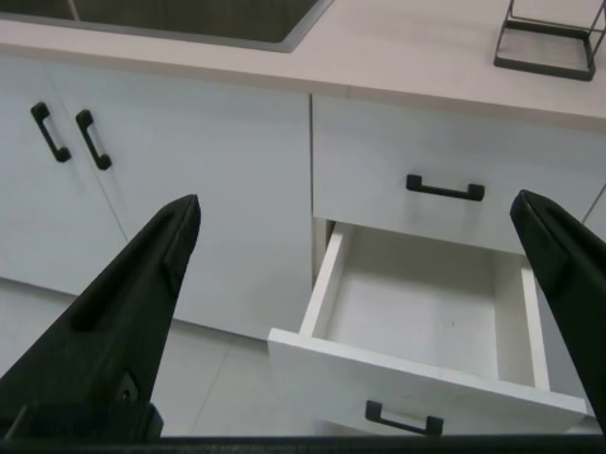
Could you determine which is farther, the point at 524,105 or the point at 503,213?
the point at 503,213

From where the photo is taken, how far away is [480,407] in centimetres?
48.2

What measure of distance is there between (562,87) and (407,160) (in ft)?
0.65

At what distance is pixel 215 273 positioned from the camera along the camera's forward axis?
835mm

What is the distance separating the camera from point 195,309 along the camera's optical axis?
95.8 centimetres

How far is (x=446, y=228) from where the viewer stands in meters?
0.60

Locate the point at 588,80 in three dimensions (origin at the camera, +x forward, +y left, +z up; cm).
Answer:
(47.7, -34.7, 17.9)

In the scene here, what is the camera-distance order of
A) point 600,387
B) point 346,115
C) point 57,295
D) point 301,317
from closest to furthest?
point 600,387 → point 346,115 → point 301,317 → point 57,295

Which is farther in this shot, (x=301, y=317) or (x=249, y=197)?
(x=301, y=317)

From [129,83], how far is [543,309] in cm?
72.1

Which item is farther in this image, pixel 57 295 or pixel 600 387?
pixel 57 295

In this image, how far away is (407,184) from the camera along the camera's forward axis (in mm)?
544

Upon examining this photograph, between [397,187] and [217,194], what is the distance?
0.29m

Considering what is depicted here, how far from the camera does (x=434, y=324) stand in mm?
709

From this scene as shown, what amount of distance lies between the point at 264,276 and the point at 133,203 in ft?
0.89

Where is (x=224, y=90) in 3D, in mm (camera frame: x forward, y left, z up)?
(544, 101, 177)

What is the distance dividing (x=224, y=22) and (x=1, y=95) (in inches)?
18.18

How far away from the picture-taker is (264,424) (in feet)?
3.08

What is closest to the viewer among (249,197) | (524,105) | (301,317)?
(524,105)

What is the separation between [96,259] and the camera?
0.93 metres

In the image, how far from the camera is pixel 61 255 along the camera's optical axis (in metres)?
0.96

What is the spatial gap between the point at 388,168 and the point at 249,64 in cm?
22.2

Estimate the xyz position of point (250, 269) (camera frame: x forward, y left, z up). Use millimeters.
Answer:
(796, 99, -82)
